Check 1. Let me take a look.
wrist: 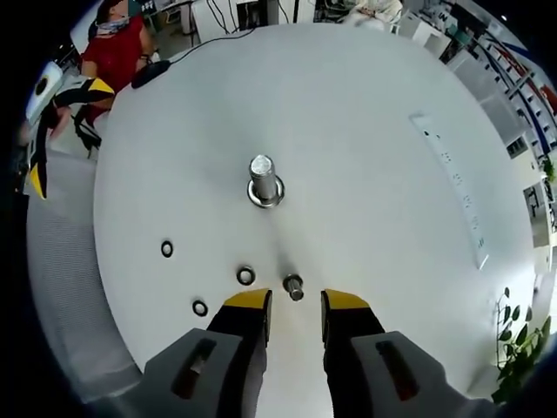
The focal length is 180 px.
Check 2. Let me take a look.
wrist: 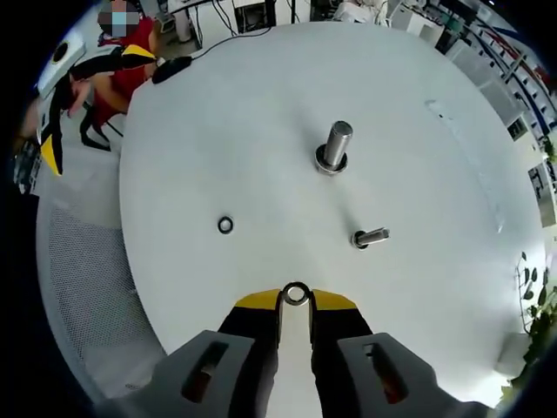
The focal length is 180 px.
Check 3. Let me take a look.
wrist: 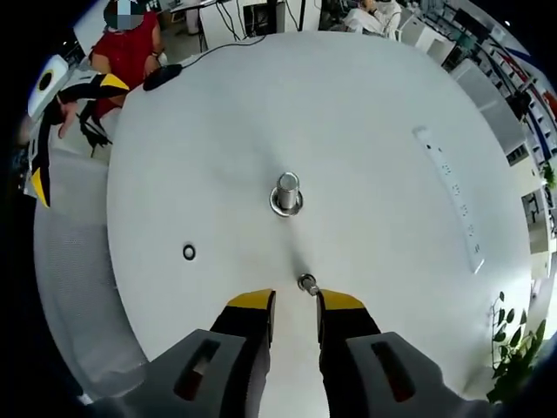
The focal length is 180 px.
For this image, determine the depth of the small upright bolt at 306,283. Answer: About 18.5 centimetres
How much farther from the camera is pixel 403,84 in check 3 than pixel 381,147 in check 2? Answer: 9.0 centimetres
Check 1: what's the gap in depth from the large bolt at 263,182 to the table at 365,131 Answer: About 8.2 centimetres
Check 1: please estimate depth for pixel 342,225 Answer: About 19.2 centimetres
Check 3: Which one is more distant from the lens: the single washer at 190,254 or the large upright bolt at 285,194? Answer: The single washer
